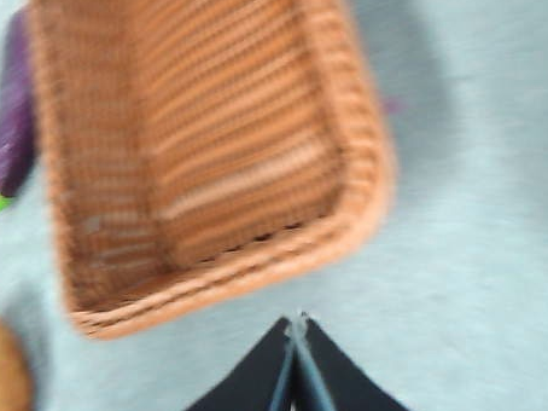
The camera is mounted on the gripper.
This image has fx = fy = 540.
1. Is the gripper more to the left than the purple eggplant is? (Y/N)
N
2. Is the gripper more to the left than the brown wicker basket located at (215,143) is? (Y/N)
N
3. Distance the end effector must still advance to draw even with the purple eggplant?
Looks like 29.1 centimeters.
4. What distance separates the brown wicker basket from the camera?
I'd estimate 32.1 centimeters.
